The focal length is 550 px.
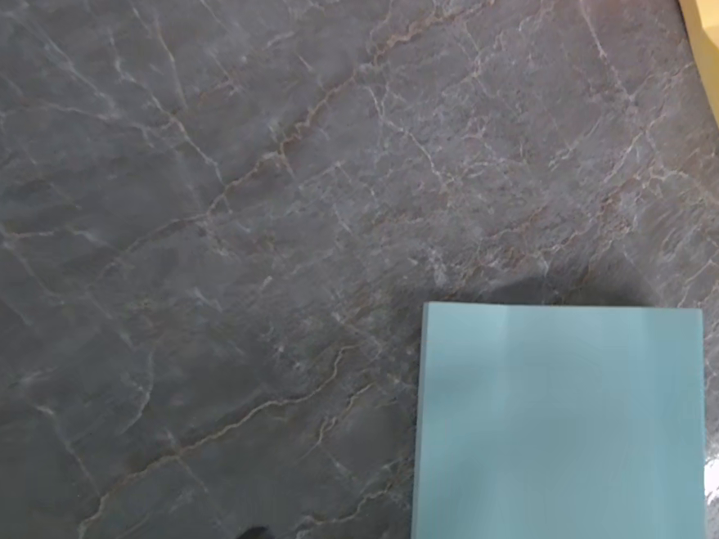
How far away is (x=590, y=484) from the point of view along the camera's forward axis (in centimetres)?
12.8

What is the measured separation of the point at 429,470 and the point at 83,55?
135mm

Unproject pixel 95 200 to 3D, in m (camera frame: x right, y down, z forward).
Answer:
(-0.062, -0.017, 0.166)

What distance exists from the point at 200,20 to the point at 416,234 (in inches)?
3.18

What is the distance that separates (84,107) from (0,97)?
0.69 inches

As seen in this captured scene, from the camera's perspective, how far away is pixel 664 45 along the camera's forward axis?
0.170 meters

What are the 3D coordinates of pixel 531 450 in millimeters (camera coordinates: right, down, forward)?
(43, 43, 134)

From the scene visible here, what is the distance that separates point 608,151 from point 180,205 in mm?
126

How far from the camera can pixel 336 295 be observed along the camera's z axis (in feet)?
0.530

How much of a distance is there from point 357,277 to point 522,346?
0.166 feet

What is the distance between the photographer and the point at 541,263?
0.528 ft

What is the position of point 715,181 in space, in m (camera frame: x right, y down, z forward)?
(0.121, -0.028, 0.163)

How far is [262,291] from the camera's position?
16.2 cm

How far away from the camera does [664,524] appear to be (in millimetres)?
122

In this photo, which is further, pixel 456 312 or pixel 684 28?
pixel 684 28

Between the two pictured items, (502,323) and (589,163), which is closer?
(502,323)

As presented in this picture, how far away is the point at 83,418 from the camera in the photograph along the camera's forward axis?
0.160 metres

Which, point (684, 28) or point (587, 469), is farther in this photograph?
point (684, 28)

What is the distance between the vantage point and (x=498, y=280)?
16.1 centimetres

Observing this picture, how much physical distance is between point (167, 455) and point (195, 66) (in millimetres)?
96

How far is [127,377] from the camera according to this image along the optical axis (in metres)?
0.161
